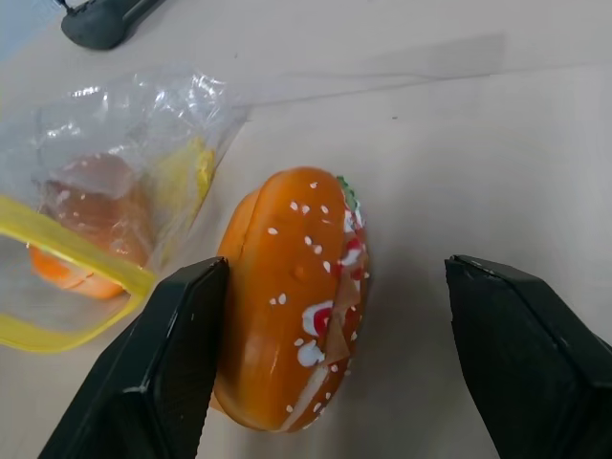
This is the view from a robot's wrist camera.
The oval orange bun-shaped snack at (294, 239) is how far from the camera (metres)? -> The oval orange bun-shaped snack at (294, 239) is at a depth of 0.090 meters.
